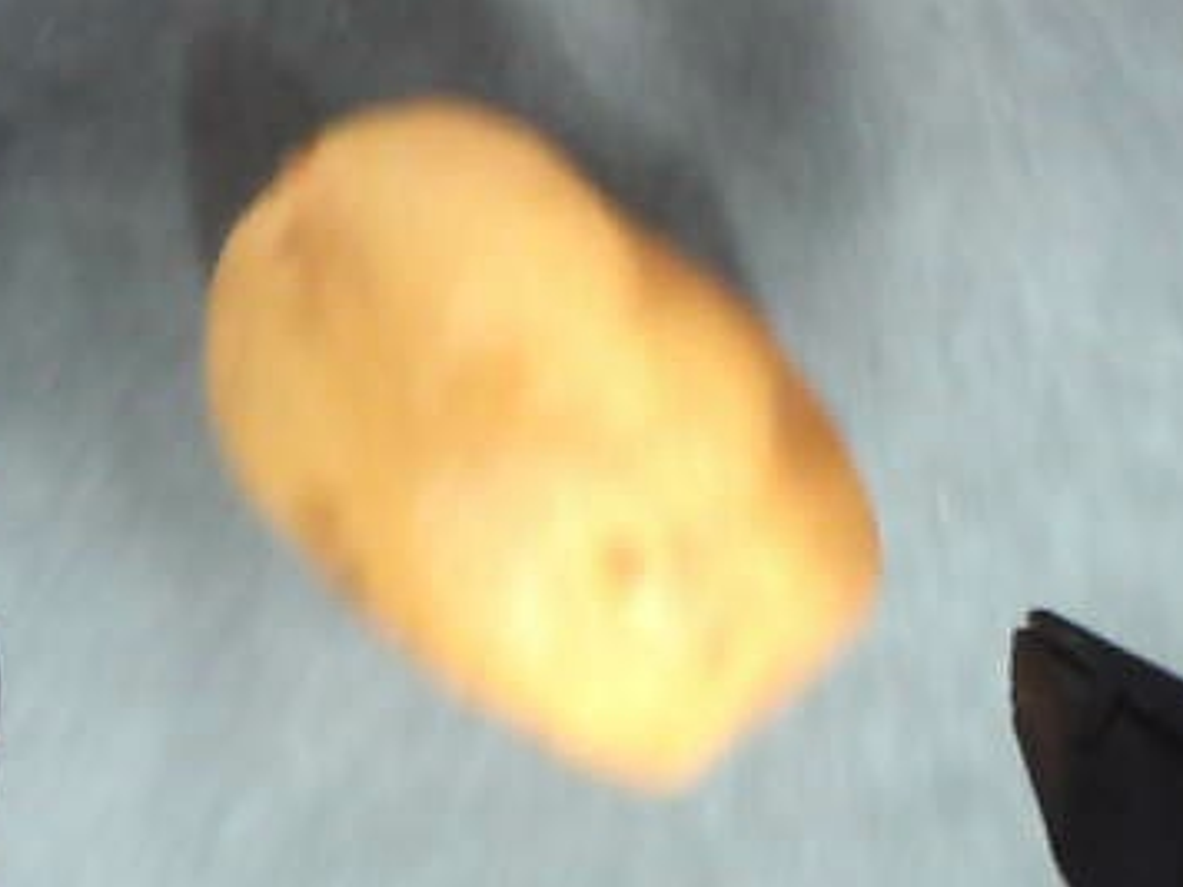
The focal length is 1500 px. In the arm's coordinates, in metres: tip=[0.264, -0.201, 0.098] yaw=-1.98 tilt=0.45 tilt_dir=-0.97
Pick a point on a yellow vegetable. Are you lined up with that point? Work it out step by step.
Yellow vegetable: pixel (556, 460)
Where the gripper would land: (424, 609)
Error right in the image ≈ 0.015 m
Error up in the image ≈ 0.016 m
Image right, in the arm's axes = (cos(yaw), sin(yaw)) = (cos(-1.98), sin(-1.98)) = (-0.398, -0.917)
Image up, in the arm's axes = (-sin(yaw), cos(yaw)) = (0.917, -0.398)
Move = error right × image right + error up × image up = 0.015 × (-0.398, -0.917) + 0.016 × (0.917, -0.398) = (0.009, -0.020) m
Goal = tip + move = (0.264, -0.201) + (0.009, -0.020) = (0.273, -0.221) m
Length of the move = √(0.009² + (-0.020)²) = 0.022 m
Lined up (within 0.02 m)? 0.022 ≥ 0.02, so no
